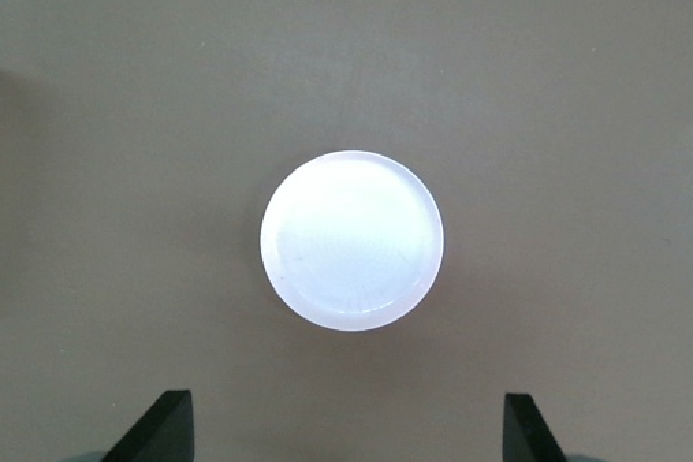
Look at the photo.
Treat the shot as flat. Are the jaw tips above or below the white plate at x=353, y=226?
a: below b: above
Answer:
a
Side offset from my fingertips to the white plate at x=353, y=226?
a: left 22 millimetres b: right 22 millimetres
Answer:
a
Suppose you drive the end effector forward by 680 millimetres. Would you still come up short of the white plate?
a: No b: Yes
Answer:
a
